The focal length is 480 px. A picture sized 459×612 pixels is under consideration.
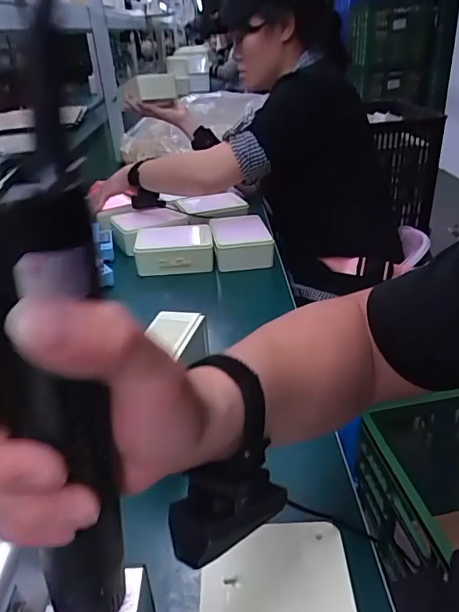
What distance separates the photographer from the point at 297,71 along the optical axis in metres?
0.87

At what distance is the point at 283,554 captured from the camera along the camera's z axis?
34.4 centimetres

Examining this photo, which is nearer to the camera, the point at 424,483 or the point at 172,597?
the point at 172,597

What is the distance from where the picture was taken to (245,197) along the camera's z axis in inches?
41.95

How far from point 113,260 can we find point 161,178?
0.18m

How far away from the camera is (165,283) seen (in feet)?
2.80

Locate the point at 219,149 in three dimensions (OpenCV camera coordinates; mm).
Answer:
(-17, -271, 825)

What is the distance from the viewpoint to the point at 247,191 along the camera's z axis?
3.429ft

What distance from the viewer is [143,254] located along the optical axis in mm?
840

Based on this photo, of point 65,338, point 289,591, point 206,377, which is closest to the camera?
point 65,338

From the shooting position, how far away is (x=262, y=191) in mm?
1056

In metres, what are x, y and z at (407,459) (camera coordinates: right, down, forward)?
(0.385, 0.333, 1.037)

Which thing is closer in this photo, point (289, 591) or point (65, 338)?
point (65, 338)

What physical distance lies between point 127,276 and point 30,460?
2.367 ft

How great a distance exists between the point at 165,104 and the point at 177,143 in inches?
8.41

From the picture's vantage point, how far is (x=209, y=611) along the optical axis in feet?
1.03

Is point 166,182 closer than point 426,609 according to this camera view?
No

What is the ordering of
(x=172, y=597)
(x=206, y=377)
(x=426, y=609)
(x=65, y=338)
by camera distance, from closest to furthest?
(x=65, y=338), (x=206, y=377), (x=172, y=597), (x=426, y=609)

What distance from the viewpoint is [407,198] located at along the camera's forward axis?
5.226 ft

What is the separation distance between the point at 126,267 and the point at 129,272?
0.03 meters

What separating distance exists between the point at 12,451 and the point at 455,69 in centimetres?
272.2

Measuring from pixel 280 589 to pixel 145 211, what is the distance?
0.79m

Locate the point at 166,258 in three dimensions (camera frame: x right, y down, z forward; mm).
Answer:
(-111, -85, 844)
